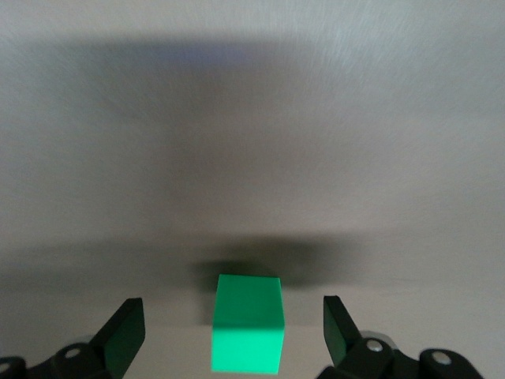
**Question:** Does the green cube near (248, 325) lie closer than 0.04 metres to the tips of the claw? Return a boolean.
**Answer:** true

